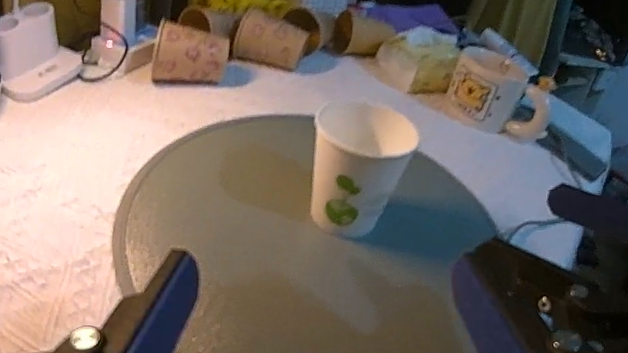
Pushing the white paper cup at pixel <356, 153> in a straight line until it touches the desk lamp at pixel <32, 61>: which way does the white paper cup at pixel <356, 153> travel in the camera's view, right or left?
left
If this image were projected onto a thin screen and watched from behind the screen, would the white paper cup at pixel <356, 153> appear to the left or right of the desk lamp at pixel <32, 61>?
left
